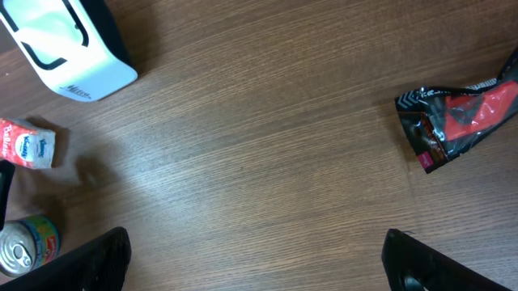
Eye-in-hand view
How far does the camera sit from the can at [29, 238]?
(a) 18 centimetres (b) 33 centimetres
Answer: (b)
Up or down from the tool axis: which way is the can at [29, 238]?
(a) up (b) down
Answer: (b)
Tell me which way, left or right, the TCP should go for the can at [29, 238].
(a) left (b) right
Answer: (a)
